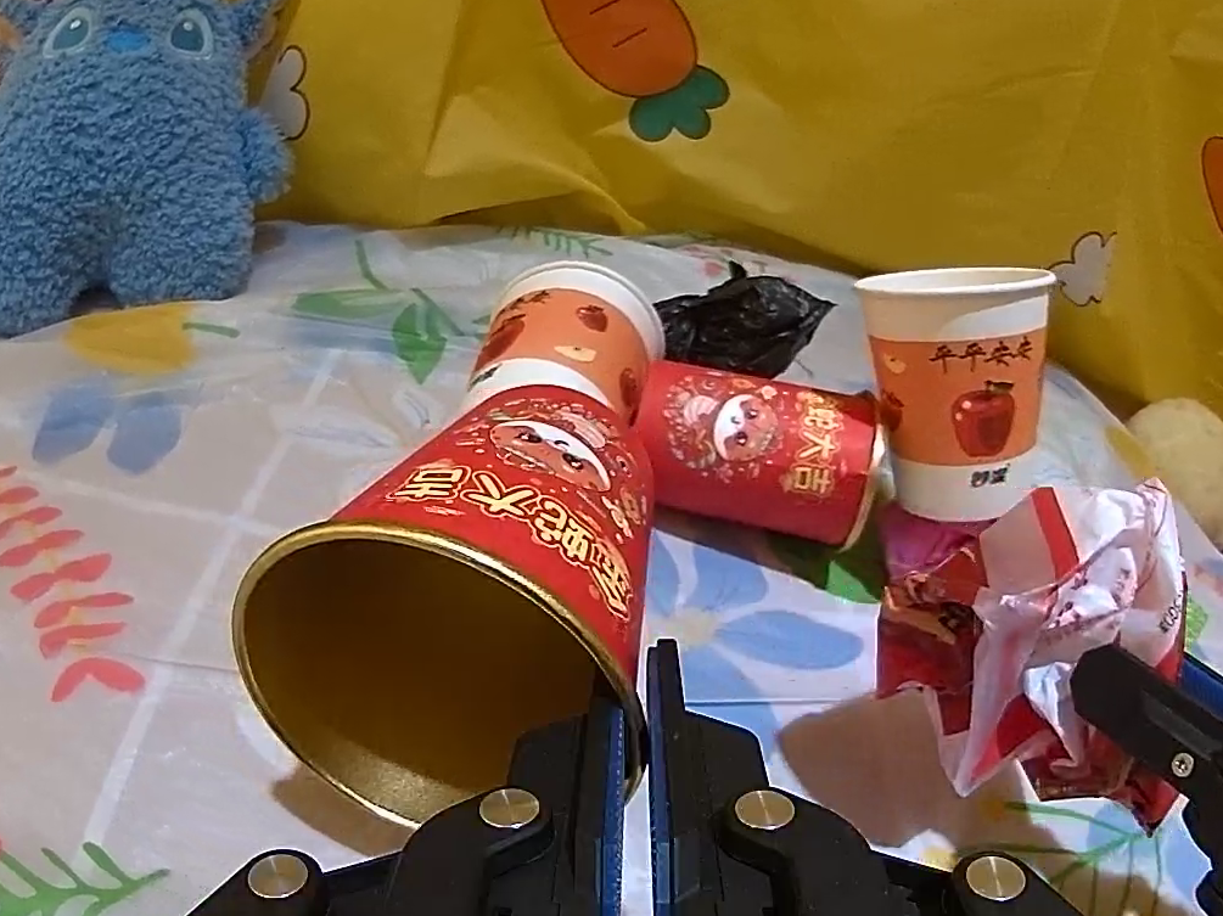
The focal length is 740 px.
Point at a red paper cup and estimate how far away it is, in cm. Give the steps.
Location: (738, 448)
Endpoints: (744, 523), (773, 380)
Apparent span = sqrt((773 - 744)^2 + (523 - 380)^2) = 146 px
Physical span ≈ 5.0 cm
Depth = focal length * physical span / apparent span = 740 * 5.0 / 146 = 25.3 cm
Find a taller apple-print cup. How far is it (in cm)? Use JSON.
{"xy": [953, 337], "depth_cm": 20.7}
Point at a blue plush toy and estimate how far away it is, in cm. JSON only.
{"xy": [114, 162], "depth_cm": 25.3}
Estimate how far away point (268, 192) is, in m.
0.330
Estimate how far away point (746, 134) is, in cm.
43.7
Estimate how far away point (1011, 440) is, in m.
0.219
